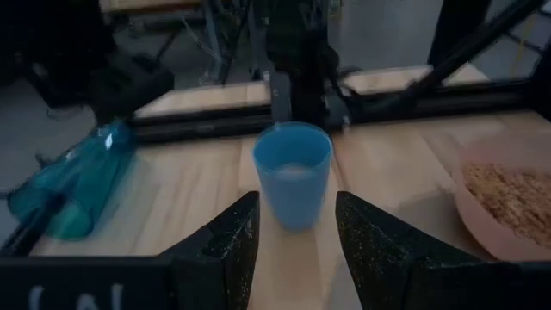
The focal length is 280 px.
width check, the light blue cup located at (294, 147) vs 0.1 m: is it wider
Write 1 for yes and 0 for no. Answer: 0
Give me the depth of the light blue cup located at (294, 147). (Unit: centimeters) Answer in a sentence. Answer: Measured from the camera, the light blue cup located at (294, 147) is 29.2 cm away.
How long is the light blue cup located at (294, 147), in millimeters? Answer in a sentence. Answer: Measured end to end, the light blue cup located at (294, 147) is approximately 103 mm.
